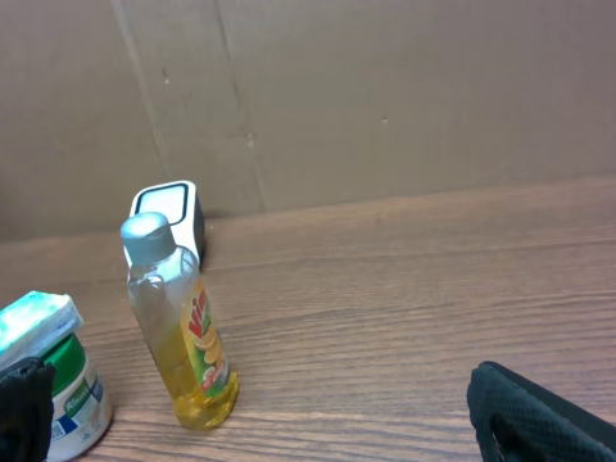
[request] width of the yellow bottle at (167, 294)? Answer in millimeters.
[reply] 46mm
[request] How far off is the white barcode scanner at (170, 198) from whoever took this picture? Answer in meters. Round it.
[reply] 0.55m
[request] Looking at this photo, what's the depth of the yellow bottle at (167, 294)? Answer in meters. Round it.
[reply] 0.27m
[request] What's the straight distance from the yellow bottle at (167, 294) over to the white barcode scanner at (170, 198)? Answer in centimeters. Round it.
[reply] 30cm
